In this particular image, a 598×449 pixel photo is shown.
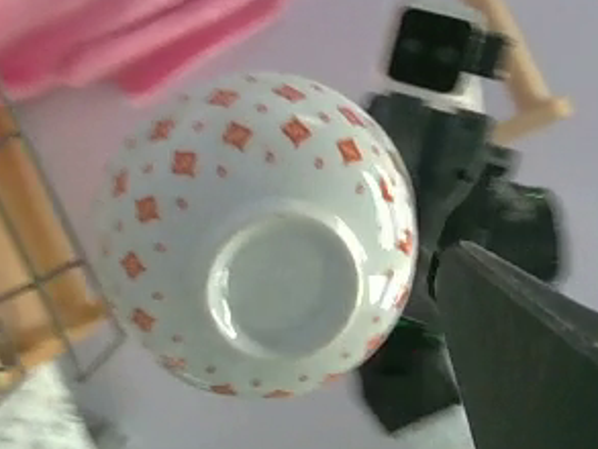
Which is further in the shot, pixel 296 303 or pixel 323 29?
pixel 323 29

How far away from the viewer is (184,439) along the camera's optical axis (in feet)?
3.180

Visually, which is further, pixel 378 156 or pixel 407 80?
pixel 407 80

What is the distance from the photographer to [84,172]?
2.996 ft

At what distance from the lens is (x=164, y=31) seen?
819 millimetres

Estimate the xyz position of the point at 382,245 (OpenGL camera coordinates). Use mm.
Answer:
(23, -6, -232)

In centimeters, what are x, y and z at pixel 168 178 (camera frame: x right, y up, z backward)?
(-3.7, 1.3, -22.5)

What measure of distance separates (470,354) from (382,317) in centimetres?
11.2

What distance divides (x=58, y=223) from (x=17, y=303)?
10.7 centimetres

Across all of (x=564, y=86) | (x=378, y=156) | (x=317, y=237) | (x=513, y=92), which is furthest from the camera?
(x=564, y=86)

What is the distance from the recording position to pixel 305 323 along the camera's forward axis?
228mm

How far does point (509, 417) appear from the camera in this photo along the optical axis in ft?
0.363

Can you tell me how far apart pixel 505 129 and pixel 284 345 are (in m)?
0.499

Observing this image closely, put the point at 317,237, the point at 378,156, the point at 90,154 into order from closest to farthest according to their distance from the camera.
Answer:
the point at 317,237 < the point at 378,156 < the point at 90,154

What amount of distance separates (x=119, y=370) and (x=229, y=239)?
31.00 inches

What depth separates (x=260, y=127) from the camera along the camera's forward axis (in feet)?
0.742

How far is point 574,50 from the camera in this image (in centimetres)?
81.0

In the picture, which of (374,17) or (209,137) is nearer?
(209,137)

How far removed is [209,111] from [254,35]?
635mm

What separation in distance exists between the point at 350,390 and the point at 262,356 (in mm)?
731

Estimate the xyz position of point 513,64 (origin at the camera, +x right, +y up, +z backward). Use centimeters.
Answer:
(17.9, 13.5, -67.4)

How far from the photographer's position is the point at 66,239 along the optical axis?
2.944 ft

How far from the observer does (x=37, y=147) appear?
908 mm
